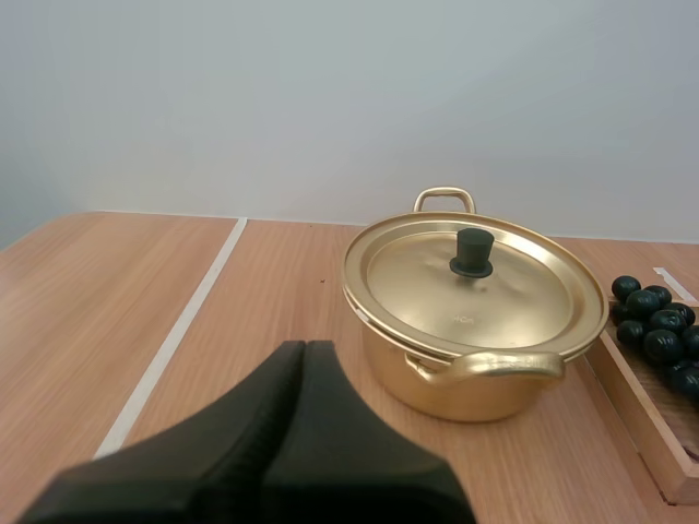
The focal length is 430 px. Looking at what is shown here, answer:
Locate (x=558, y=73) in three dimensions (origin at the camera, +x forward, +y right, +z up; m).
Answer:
(0.398, 0.190, 0.177)

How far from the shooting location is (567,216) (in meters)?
0.477

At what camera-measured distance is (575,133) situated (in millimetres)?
427

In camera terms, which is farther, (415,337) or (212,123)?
(212,123)

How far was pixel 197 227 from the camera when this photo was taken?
480mm

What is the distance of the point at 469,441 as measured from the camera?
0.257 metres

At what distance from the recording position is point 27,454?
240 mm

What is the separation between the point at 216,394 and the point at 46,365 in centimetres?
12.9

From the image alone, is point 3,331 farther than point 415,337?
Yes

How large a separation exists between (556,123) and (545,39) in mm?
81

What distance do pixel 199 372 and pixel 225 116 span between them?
269 millimetres

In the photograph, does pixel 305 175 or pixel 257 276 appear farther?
pixel 305 175

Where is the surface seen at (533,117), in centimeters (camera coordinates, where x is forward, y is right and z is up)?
(42.1, 17.5, 14.3)

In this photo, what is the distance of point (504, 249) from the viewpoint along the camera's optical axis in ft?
1.042

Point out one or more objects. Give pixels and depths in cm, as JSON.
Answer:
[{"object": "black knob", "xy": [472, 252], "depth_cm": 26.8}, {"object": "wooden table", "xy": [89, 295], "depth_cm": 36.8}, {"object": "gold pot", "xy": [470, 382], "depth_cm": 21.0}]

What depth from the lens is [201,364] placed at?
305mm

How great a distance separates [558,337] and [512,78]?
0.277 metres

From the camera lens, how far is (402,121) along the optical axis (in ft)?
1.412
